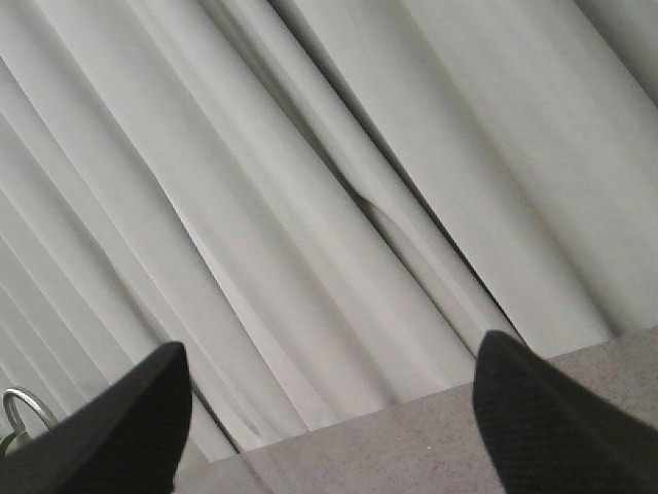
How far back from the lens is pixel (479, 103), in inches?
~23.7 in.

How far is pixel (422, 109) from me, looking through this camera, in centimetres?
~60.1 cm.

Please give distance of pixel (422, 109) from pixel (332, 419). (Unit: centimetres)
~54.3 cm.

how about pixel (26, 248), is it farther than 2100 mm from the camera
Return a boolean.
False

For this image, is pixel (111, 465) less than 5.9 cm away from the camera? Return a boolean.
False

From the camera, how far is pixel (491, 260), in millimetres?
~618 mm.

